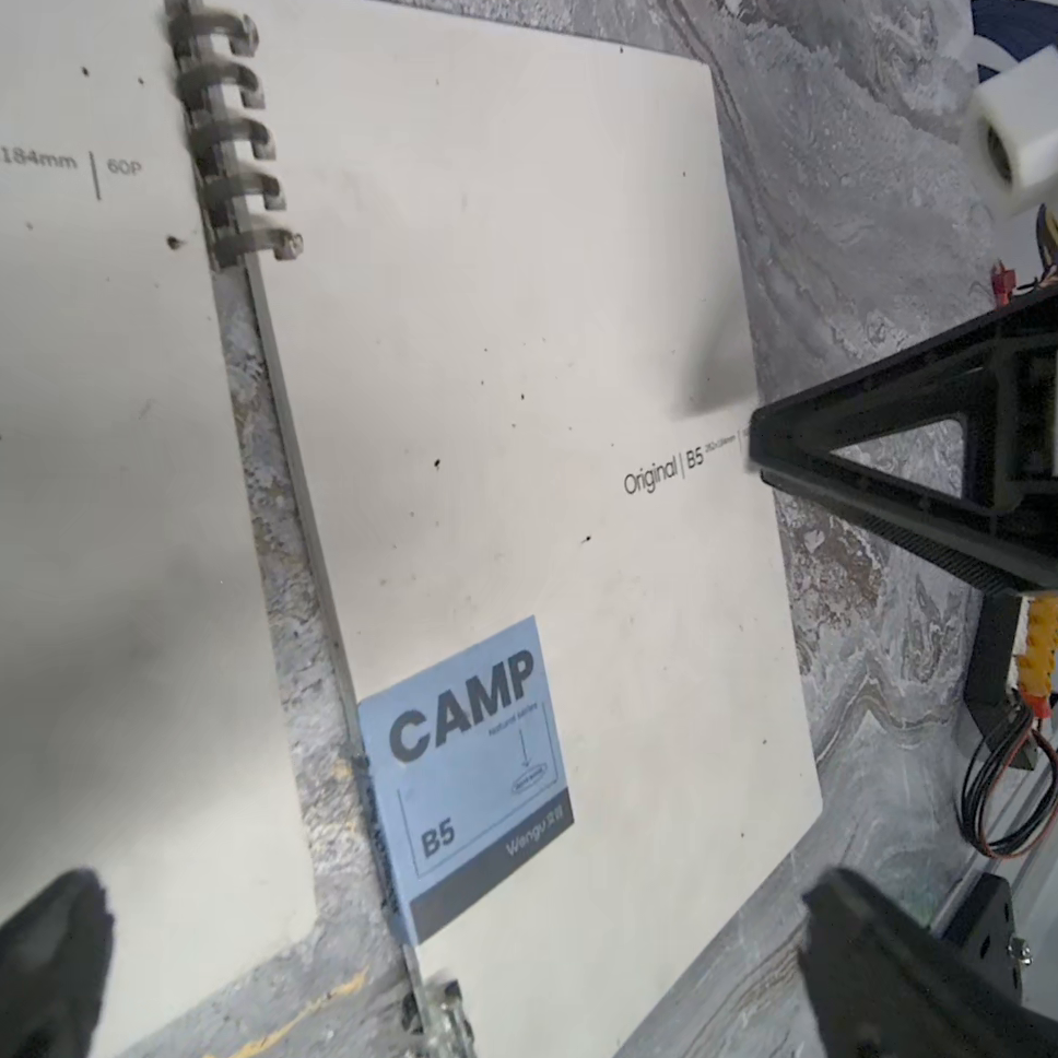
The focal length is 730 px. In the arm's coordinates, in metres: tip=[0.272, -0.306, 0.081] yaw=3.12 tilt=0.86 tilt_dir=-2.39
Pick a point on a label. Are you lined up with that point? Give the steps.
Label: at (460, 732)
Where the gripper would land if lowered vertically: (251, 795)
Error right in the picture ≈ 0.054 m
Error up in the picture ≈ 0.004 m
Picture right, in the arm's axes = (cos(yaw), sin(yaw)) = (cos(3.12), sin(3.12)) = (-1.000, 0.022)
Picture up, in the arm's axes = (-sin(yaw), cos(yaw)) = (-0.022, -1.000)
Move = error right × picture right + error up × picture up = 0.054 × (-1.000, 0.022) + 0.004 × (-0.022, -1.000) = (-0.054, -0.003) m
New position = tip + move = (0.272, -0.306) + (-0.054, -0.003) = (0.218, -0.309) m
Length of the move = √((-0.054)² + (-0.003)²) = 0.054 m
Lined up (within 0.02 m)? 0.054 ≥ 0.02, so no
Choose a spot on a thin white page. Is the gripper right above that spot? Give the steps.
Thin white page: at (504, 318)
Where the gripper would land if lowered vertically: (251, 795)
Error right in the picture ≈ 0.067 m
Error up in the picture ≈ 0.103 m
Picture right, in the arm's axes = (cos(yaw), sin(yaw)) = (cos(3.12), sin(3.12)) = (-1.000, 0.022)
Picture up, in the arm's axes = (-sin(yaw), cos(yaw)) = (-0.022, -1.000)
Move = error right × picture right + error up × picture up = 0.067 × (-1.000, 0.022) + 0.103 × (-0.022, -1.000) = (-0.069, -0.102) m
New position = tip + move = (0.272, -0.306) + (-0.069, -0.102) = (0.203, -0.408) m
Length of the move = √((-0.069)² + (-0.102)²) = 0.123 m
Lined up (within 0.02 m)? 0.123 ≥ 0.02, so no
